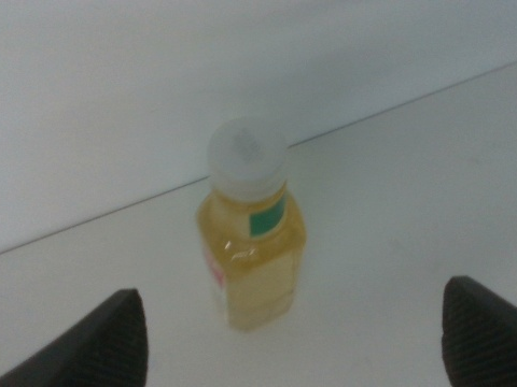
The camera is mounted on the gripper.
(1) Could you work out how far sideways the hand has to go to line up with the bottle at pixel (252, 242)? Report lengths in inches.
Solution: left: 0.9in
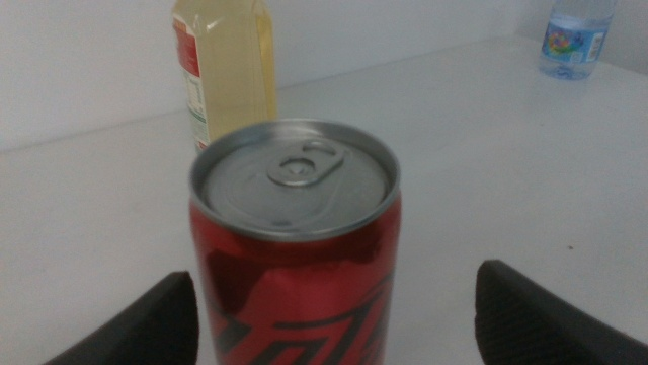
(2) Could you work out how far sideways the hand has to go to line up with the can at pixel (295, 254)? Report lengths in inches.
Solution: left: 0.5in
